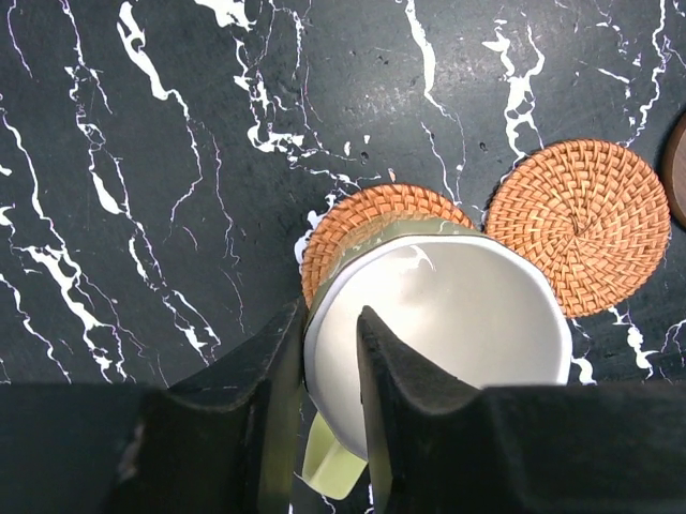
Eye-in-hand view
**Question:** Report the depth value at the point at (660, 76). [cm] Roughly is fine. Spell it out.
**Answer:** Twenty-one centimetres.

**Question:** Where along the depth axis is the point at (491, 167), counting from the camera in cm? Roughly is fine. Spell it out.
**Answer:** Twenty-three centimetres.

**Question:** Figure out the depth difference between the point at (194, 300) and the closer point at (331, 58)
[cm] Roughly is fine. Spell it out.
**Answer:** Four centimetres.

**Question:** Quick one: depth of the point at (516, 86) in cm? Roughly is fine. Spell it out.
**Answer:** Twenty-two centimetres.

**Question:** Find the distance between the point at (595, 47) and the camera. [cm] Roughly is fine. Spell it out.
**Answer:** Twenty-one centimetres.

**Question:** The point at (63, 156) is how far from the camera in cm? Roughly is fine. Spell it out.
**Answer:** Twenty-four centimetres.

